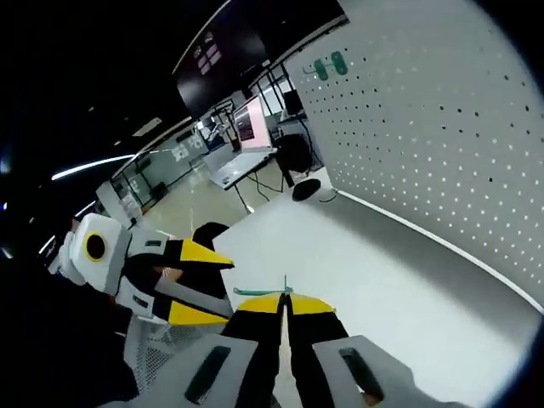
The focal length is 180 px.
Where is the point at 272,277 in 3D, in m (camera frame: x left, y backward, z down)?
(0.020, -0.345, 0.140)

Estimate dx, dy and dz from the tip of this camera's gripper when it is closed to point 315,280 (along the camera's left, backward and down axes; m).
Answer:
(-0.049, -0.172, 0.074)

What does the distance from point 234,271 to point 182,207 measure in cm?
411.3

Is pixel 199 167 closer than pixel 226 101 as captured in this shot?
No

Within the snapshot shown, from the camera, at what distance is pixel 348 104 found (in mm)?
267

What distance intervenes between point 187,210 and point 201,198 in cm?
42.8

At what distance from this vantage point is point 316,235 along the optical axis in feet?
1.295

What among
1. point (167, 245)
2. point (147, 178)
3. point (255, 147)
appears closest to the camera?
point (167, 245)

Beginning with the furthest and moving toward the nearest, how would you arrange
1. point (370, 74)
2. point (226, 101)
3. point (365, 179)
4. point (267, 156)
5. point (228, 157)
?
point (226, 101), point (228, 157), point (267, 156), point (365, 179), point (370, 74)

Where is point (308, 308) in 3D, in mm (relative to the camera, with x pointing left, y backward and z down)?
(-14, -83, 53)

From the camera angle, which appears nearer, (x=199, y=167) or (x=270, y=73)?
(x=270, y=73)

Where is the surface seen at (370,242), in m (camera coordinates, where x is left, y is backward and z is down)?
(-0.170, -0.313, 0.066)

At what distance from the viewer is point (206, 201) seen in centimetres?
345.1

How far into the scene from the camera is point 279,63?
142.16 inches

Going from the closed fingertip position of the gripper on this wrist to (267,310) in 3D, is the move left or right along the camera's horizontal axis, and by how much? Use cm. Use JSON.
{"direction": "left", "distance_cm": 1.9}

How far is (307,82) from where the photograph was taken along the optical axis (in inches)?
12.31

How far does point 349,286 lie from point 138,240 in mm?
305

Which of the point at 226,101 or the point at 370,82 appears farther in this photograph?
the point at 226,101

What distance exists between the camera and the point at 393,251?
0.897 ft

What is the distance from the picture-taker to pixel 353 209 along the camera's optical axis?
1.344ft

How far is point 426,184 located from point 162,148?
621.3 cm

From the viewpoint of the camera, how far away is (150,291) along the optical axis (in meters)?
0.115

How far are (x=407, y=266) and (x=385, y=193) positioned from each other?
151 mm

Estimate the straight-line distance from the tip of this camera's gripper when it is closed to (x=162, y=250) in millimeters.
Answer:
123

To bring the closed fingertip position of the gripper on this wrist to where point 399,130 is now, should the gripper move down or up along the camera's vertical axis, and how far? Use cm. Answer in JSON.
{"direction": "up", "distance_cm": 17.3}

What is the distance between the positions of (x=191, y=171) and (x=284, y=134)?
12.653 feet

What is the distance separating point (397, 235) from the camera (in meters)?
0.294
